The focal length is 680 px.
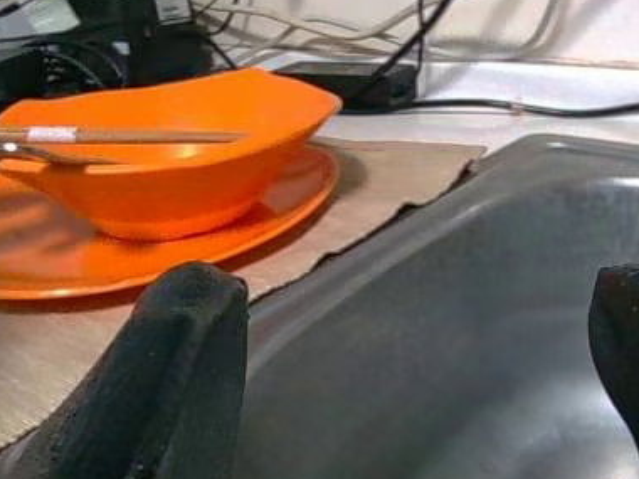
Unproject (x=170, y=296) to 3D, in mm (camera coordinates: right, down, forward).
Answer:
(-18, 7, 84)

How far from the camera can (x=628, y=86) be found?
471 mm

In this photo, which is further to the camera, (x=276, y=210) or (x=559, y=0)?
(x=559, y=0)

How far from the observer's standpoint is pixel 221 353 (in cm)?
8.3

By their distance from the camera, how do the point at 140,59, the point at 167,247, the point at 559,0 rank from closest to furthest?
the point at 167,247
the point at 559,0
the point at 140,59

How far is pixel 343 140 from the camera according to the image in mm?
482

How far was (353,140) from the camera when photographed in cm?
51.0

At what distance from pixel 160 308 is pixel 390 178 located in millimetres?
322

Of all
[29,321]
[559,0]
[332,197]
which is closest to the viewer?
[29,321]

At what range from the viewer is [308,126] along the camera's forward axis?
0.314 m

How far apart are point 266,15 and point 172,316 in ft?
2.070

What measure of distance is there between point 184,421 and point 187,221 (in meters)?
0.274

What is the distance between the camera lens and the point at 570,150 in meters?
0.428

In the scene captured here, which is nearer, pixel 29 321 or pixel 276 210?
pixel 29 321

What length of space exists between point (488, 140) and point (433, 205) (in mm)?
130

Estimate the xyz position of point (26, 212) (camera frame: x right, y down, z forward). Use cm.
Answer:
(-17.2, -1.6, 40.9)

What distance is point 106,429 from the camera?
63mm

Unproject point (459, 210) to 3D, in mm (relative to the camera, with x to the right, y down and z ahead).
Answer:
(78, -15, 367)

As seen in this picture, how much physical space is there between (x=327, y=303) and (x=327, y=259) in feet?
0.093

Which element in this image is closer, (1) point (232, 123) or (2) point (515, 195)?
(2) point (515, 195)

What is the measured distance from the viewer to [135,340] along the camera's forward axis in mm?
74

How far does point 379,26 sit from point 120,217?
13.40 inches

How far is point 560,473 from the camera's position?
0.394m
